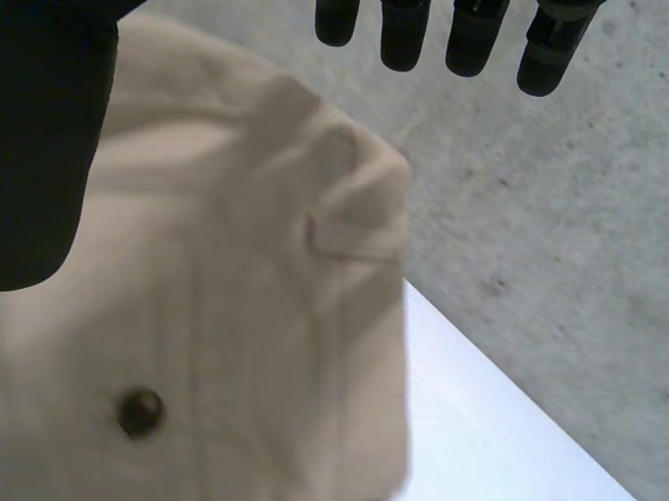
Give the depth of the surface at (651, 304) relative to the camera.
Approx. 51.3 centimetres
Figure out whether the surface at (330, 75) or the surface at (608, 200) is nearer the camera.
The surface at (608, 200)
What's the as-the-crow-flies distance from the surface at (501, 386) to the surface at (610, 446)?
Approx. 12.9 centimetres
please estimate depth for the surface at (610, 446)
Approx. 54.6 centimetres
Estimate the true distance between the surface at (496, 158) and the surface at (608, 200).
Approx. 12.4 centimetres
